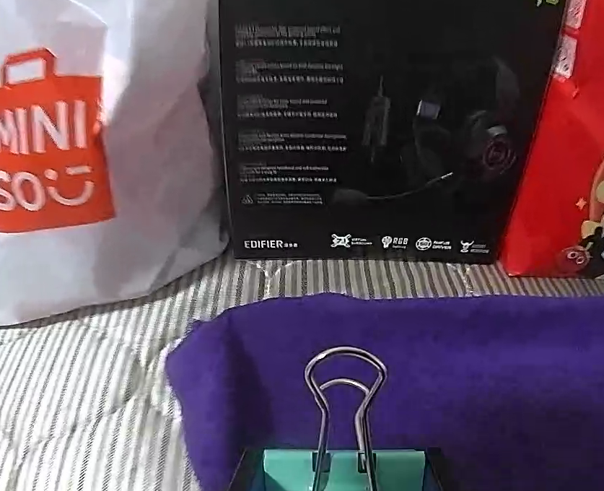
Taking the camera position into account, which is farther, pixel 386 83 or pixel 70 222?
pixel 386 83

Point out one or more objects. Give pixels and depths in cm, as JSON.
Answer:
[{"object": "bed", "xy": [47, 436], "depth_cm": 21.9}]

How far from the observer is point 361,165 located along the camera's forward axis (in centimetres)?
29.4

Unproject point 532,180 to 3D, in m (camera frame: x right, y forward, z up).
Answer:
(0.163, 0.288, 0.054)

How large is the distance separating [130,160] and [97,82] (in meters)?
0.049

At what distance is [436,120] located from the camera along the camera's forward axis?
0.272m

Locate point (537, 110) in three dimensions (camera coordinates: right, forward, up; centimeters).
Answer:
(15.3, 26.2, 9.9)

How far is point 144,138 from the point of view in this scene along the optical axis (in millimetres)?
229

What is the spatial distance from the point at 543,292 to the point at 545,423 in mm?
131

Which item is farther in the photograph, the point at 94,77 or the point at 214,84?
the point at 214,84

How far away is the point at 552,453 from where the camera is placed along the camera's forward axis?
0.198 meters

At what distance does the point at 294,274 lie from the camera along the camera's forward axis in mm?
329

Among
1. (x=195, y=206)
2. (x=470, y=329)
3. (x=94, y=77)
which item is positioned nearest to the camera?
(x=94, y=77)

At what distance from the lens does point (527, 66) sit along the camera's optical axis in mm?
244

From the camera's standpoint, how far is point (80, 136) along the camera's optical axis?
0.203m

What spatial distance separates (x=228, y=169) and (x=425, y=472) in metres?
0.242

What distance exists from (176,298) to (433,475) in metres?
0.253

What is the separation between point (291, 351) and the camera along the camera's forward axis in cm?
24.4
